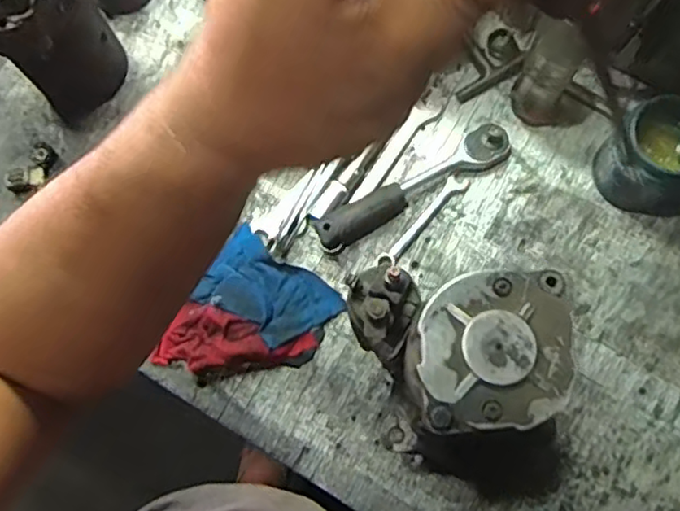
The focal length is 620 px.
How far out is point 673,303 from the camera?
673mm

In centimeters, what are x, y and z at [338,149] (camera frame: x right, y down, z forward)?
(0.0, -3.3, 19.5)

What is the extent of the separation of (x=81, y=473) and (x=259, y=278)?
775 mm

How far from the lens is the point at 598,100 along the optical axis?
73.0 centimetres

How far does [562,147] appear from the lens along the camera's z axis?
72.4 centimetres

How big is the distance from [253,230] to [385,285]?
33.2cm

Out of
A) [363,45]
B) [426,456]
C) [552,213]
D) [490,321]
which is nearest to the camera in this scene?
[363,45]

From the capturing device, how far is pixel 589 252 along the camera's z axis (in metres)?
0.69

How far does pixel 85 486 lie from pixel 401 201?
0.93 meters

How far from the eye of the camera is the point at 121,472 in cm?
127.4

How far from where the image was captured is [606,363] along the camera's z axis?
65.7cm

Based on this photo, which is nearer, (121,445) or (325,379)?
(325,379)

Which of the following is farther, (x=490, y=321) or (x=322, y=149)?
(x=490, y=321)

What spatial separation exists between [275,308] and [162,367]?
0.456 feet

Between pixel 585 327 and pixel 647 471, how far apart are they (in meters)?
0.15

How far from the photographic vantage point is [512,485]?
0.63m

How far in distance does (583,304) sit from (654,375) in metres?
0.10

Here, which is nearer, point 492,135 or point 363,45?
point 363,45

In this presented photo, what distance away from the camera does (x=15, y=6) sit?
1.871 ft

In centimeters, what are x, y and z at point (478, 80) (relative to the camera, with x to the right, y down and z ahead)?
(16.7, -21.1, 74.8)

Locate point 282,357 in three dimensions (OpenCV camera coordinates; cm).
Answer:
(-6.1, 10.9, 66.7)

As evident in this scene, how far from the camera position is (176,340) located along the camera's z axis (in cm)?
67.1

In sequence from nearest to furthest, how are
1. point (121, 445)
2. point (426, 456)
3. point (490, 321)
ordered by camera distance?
point (490, 321)
point (426, 456)
point (121, 445)
